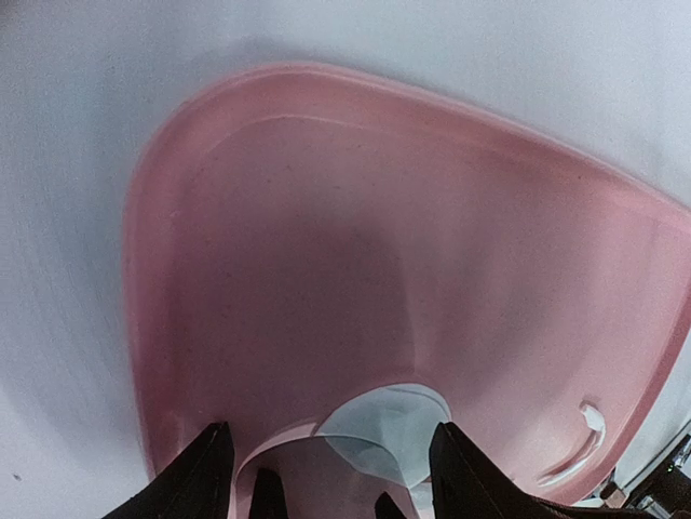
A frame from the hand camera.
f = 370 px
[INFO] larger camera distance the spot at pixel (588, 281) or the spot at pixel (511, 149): the spot at pixel (588, 281)
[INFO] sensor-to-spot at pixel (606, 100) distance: 4 in
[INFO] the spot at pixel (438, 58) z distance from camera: 3 in
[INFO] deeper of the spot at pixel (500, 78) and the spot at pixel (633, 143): the spot at pixel (633, 143)
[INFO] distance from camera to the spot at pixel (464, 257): 4 in
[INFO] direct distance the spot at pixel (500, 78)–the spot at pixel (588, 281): 4 in
